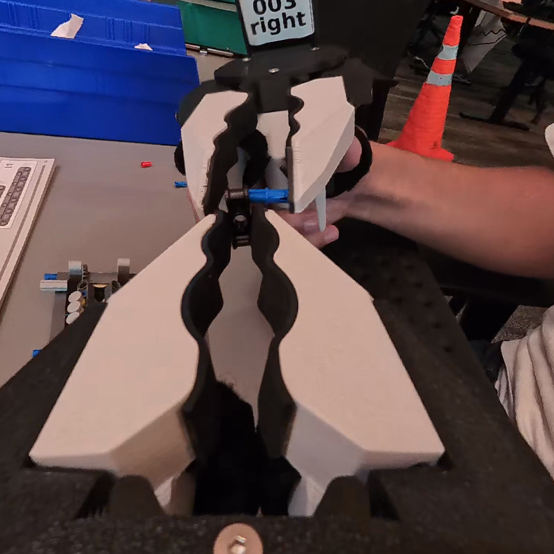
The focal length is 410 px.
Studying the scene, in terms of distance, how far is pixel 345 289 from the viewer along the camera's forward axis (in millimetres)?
102

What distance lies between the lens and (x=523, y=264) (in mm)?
368

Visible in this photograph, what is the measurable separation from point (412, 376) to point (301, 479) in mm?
171

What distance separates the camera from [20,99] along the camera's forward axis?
1.250ft

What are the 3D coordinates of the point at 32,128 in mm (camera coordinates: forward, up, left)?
(406, 154, 256)

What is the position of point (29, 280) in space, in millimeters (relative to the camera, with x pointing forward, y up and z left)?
(276, -2, 174)

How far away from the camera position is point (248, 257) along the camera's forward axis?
0.350 meters

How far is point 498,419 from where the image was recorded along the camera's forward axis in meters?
0.074

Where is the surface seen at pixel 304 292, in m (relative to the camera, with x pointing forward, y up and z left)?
(0.099, -0.004, -0.006)

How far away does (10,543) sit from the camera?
0.052 m

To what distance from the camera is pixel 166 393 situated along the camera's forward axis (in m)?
0.073

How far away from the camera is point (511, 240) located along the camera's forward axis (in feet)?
1.149

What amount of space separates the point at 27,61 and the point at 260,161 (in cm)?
29.6

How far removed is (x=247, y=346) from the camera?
0.925ft
